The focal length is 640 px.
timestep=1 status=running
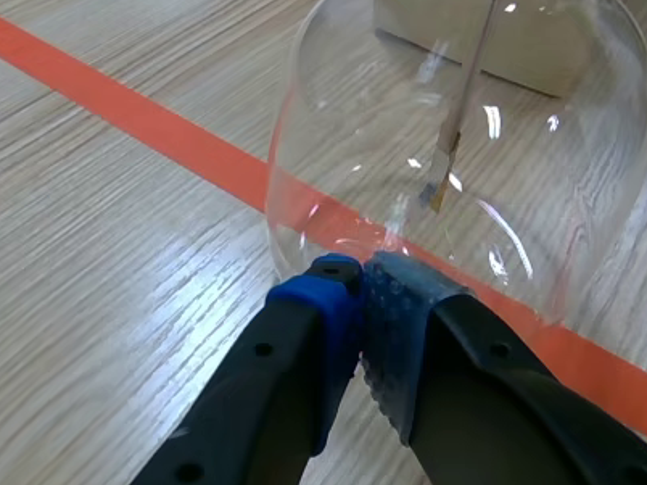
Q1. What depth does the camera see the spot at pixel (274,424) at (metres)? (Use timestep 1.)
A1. 0.091 meters

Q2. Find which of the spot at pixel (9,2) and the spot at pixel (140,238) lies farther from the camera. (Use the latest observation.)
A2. the spot at pixel (9,2)

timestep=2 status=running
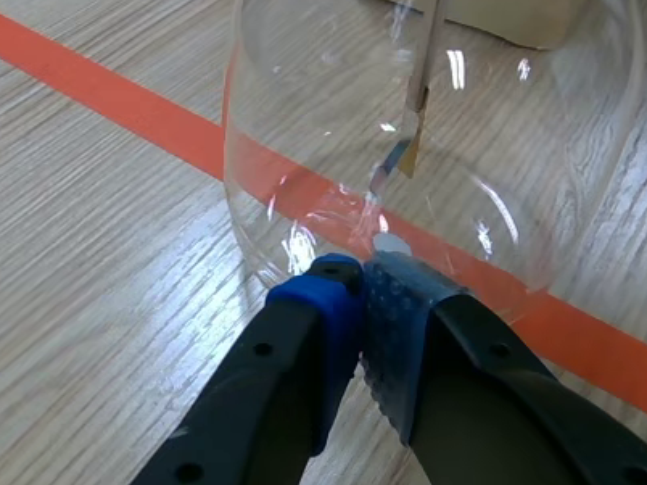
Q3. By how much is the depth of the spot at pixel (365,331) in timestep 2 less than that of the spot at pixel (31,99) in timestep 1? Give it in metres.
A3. 0.096 meters

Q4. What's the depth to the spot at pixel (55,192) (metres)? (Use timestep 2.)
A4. 0.196 meters

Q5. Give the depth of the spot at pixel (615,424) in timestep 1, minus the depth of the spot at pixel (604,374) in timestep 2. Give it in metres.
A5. -0.076 meters

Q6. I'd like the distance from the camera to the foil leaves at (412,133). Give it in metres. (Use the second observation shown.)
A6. 0.255 meters

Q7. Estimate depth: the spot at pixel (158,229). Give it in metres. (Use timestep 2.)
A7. 0.188 meters

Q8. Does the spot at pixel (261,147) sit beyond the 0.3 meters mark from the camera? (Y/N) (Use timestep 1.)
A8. N

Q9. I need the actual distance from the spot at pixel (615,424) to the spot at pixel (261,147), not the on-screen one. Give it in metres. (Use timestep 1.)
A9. 0.172 meters

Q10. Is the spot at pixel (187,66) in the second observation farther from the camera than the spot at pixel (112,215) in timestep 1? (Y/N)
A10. Y

